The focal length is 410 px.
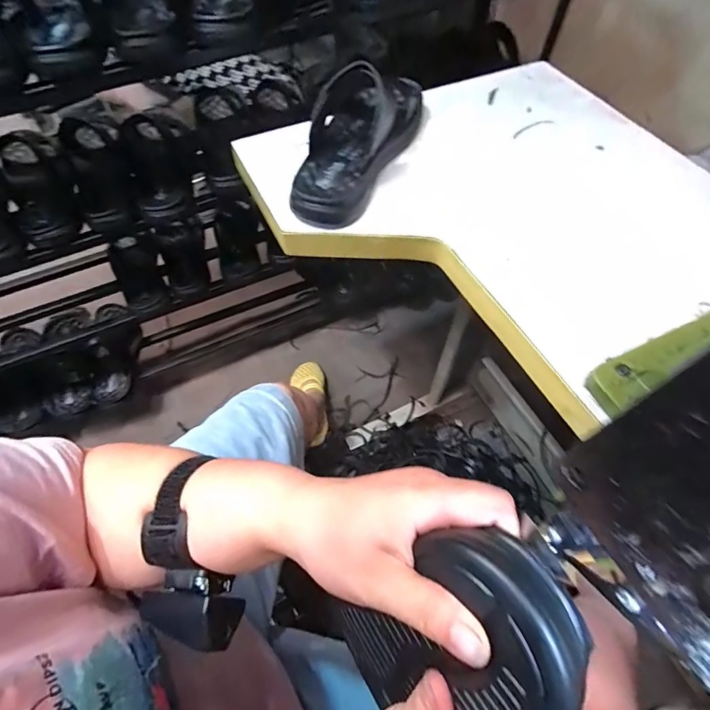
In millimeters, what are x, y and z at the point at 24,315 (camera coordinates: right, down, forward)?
(-711, -84, 891)

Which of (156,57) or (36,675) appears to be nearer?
(36,675)

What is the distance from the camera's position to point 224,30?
1.763 ft

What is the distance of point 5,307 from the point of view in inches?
35.36

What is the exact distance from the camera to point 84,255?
95.6 cm

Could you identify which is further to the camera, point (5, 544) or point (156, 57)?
point (156, 57)

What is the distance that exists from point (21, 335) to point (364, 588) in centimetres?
120.2

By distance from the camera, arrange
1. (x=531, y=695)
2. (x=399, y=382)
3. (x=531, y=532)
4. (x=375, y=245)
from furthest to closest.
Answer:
1. (x=399, y=382)
2. (x=375, y=245)
3. (x=531, y=532)
4. (x=531, y=695)

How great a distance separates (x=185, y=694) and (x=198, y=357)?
91.9cm

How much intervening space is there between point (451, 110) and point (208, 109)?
19.99 inches

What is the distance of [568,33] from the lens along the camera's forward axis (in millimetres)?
761

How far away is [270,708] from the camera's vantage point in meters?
0.364

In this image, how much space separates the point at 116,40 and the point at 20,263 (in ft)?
1.266

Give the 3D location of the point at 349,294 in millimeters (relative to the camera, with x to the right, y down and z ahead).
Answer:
(-14, -170, 1160)

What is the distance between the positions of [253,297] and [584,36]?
3.025 feet

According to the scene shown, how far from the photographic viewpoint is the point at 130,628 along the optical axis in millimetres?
267

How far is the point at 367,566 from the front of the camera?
0.648 ft

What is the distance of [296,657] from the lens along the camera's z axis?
484 mm

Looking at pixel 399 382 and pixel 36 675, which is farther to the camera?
pixel 399 382

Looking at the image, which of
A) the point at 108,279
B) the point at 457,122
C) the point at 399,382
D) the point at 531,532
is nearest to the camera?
the point at 531,532

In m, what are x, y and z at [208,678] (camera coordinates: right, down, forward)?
(-0.123, 0.272, 0.348)

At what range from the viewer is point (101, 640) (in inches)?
9.32

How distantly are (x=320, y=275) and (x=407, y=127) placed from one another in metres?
0.651
